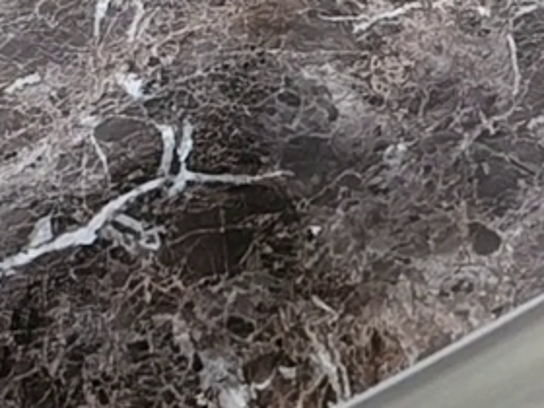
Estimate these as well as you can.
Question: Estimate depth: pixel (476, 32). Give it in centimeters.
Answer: about 34.3 cm

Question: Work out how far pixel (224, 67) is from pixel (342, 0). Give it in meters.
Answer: about 0.077 m

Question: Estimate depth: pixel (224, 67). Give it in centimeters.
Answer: about 29.5 cm

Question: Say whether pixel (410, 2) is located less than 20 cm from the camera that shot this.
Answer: no

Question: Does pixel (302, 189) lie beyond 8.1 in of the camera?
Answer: yes

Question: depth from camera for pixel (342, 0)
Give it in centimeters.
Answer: about 32.8 cm

